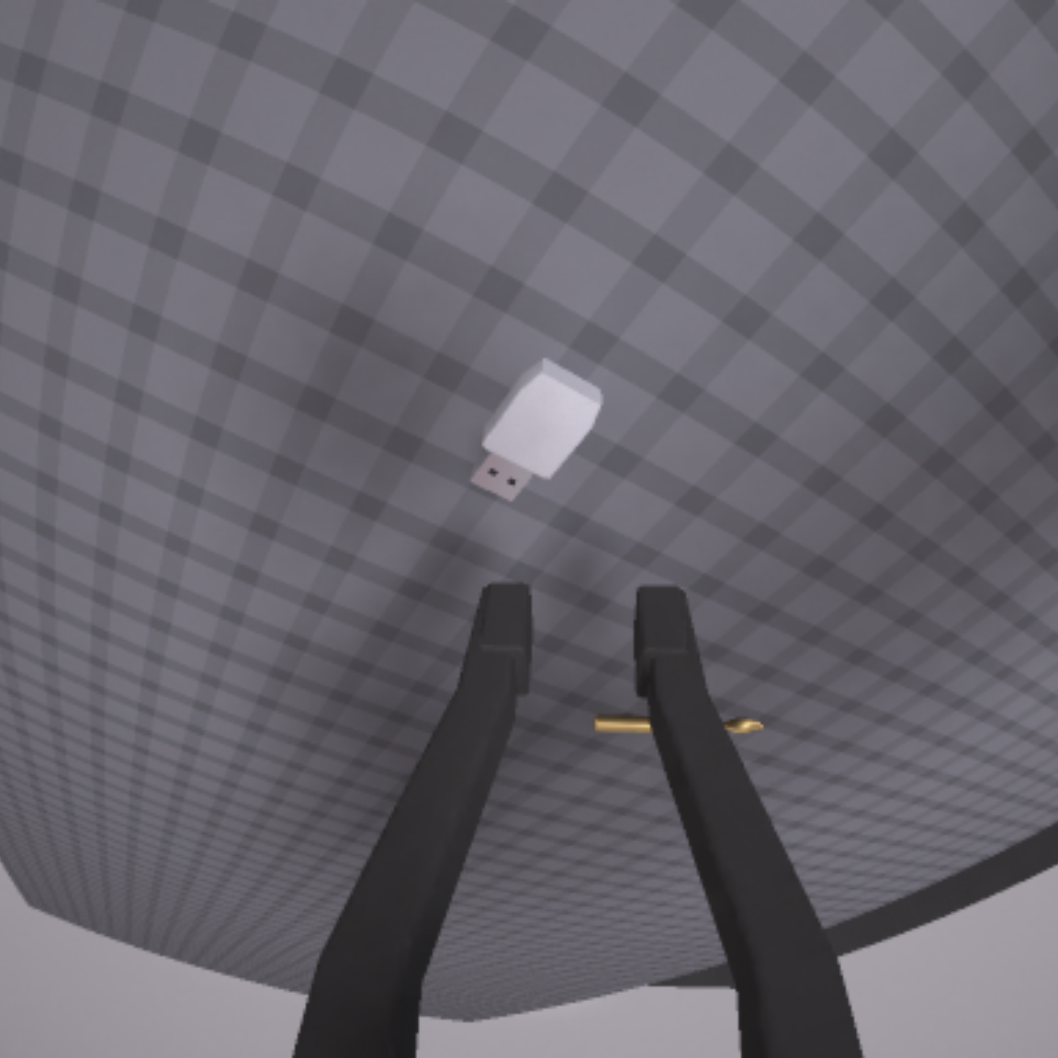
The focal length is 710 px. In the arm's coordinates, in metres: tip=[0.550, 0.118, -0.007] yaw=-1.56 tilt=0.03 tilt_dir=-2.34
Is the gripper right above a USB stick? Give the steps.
USB stick: pixel (535, 428)
Going straight down, the gripper lands at: (581, 451)
Offset right in the picture ≈ -0.011 m
Offset up in the picture ≈ 0.012 m
Picture right, in the arm's axes = (cos(yaw), sin(yaw)) = (cos(-1.56), sin(-1.56)) = (0.011, -1.000)
Picture up, in the arm's axes = (-sin(yaw), cos(yaw)) = (1.000, 0.011)
Move = offset right · picture right + offset up · picture up = -0.011 · (0.011, -1.000) + 0.012 · (1.000, 0.011) = (0.012, 0.011) m
Goal = tip + move = (0.550, 0.118) + (0.012, 0.011) = (0.562, 0.129) m
Distance to move = √(0.012² + 0.011²) = 0.016 m
Lined up (within 0.02 m)? 0.016 < 0.02, so yes
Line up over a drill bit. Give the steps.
Drill bit: pixel (643, 723)
Going straight down, the gripper lands at: (581, 451)
Offset right in the picture ≈ 0.024 m
Offset up in the picture ≈ -0.120 m
Picture right, in the arm's axes = (cos(yaw), sin(yaw)) = (cos(-1.56), sin(-1.56)) = (0.011, -1.000)
Picture up, in the arm's axes = (-sin(yaw), cos(yaw)) = (1.000, 0.011)
Move = offset right · picture right + offset up · picture up = 0.024 · (0.011, -1.000) + (-0.120) · (1.000, 0.011) = (-0.120, -0.025) m
Goal = tip + move = (0.550, 0.118) + (-0.120, -0.025) = (0.430, 0.093) m
Distance to move = √((-0.120)² + (-0.025)²) = 0.123 m
Lined up to begin with (within 0.02 m)? 0.123 ≥ 0.02, so no
